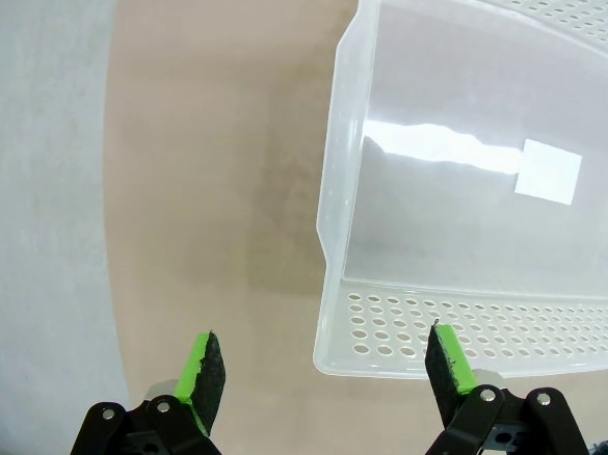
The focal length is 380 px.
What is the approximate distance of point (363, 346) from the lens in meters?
0.180

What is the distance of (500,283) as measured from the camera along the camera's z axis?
0.234 meters

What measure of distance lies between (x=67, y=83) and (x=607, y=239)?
53.01 inches

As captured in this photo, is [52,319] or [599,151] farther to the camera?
[52,319]

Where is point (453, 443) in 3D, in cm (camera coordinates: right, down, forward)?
(3.8, 5.4, 7.9)

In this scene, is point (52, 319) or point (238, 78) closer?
point (238, 78)

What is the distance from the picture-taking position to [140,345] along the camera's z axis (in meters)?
0.260

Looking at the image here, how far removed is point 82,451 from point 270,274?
0.171 m

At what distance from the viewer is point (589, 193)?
0.211 m

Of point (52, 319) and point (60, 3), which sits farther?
point (52, 319)

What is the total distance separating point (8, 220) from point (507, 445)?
63.07 inches

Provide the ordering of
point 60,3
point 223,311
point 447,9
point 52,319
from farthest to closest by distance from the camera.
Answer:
point 52,319, point 60,3, point 223,311, point 447,9

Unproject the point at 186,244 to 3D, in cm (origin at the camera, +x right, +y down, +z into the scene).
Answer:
(-7.5, 1.1, 23.3)

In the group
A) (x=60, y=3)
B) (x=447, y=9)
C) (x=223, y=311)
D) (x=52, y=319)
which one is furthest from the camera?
(x=52, y=319)

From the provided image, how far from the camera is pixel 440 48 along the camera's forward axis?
7.49 inches

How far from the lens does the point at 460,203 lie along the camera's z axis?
21.8 centimetres

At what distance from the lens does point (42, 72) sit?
973mm

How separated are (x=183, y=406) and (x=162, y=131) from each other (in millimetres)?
168

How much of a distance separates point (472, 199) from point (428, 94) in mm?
70

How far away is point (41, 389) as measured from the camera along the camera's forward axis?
140.9cm

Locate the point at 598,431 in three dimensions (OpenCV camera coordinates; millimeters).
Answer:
(338, 234, 288)

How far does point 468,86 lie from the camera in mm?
196

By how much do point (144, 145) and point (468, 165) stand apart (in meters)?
0.197
